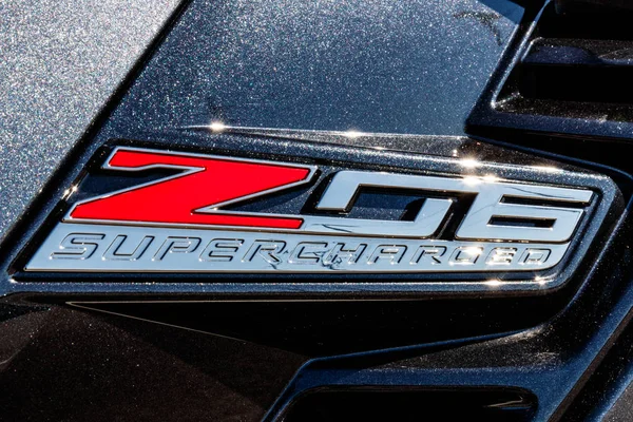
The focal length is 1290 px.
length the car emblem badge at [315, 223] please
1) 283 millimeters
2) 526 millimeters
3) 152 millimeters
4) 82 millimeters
3

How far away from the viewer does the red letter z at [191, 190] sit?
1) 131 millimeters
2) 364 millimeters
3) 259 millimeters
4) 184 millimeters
2

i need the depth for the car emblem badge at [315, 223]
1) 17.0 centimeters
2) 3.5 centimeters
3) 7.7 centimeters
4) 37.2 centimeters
4

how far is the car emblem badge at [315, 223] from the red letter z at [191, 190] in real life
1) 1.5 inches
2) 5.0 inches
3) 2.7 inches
1

